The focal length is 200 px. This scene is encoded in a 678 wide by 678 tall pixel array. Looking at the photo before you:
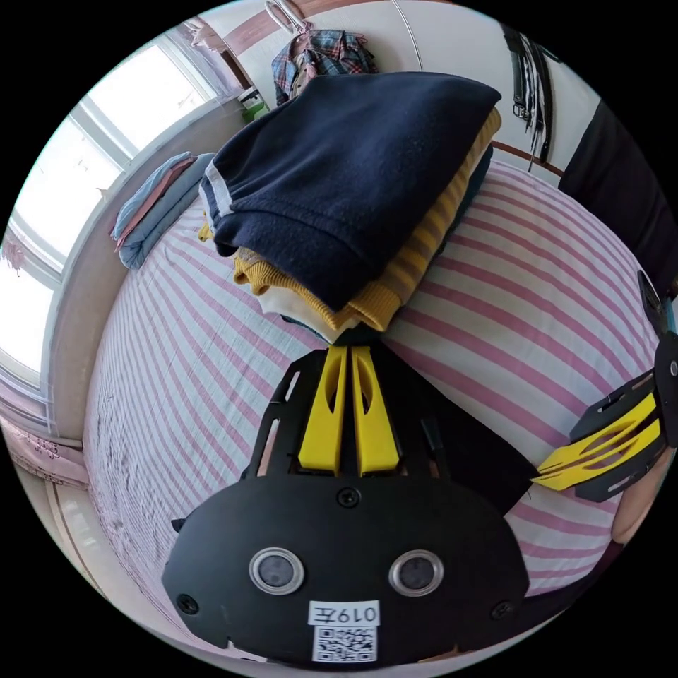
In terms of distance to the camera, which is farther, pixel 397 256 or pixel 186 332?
pixel 186 332

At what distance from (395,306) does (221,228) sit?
0.12m

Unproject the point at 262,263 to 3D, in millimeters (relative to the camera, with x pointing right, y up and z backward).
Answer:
(-57, 57, -127)

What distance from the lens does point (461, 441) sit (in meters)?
0.13

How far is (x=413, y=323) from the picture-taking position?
6.91 inches

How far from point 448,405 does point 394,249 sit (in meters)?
0.13

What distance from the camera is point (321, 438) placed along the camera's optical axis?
0.227 ft

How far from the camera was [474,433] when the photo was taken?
0.429ft

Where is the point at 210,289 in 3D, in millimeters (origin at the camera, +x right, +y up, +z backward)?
(-227, 93, -288)

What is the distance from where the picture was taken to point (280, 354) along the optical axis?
0.21 metres

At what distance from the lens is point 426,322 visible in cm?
17.2

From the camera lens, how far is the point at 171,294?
337 millimetres

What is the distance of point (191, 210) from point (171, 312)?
0.44 metres

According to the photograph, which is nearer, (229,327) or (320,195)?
(320,195)

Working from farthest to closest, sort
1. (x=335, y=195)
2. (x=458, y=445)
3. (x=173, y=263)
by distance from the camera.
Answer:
(x=173, y=263), (x=458, y=445), (x=335, y=195)

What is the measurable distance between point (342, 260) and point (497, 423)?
0.556 feet

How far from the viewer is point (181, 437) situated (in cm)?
22.1

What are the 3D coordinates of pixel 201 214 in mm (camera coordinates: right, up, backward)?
(-397, 360, -398)

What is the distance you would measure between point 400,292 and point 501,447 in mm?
151

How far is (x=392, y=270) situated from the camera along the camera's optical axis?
0.353ft

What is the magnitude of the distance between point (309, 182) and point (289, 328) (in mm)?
152

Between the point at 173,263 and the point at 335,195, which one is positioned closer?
the point at 335,195

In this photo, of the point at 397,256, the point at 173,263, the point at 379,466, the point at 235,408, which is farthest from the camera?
the point at 173,263
